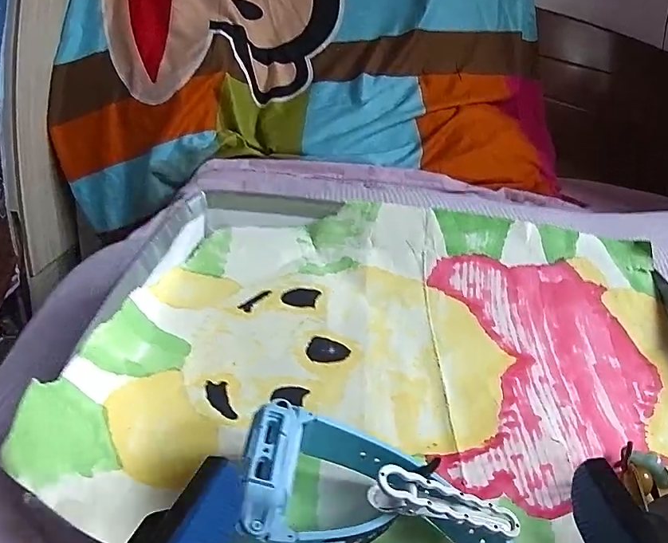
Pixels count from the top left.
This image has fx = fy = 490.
Seen from the camera, pixel (127, 462) lies at a depth of 7 inches.
From the lens, pixel (151, 419) is about 8 inches away.
Relative to the camera, pixel (613, 0) sits at a depth of 50 inches.
In terms of distance to the camera, between pixel (658, 301) and pixel (306, 340) the larger belongs to pixel (658, 301).
